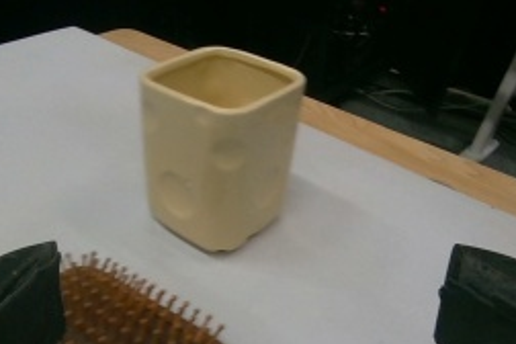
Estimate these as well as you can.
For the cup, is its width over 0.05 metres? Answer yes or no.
Yes.
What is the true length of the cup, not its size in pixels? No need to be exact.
The length of the cup is about 0.13 metres.
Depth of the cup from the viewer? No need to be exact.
The distance from the camera to the cup is 0.32 metres.
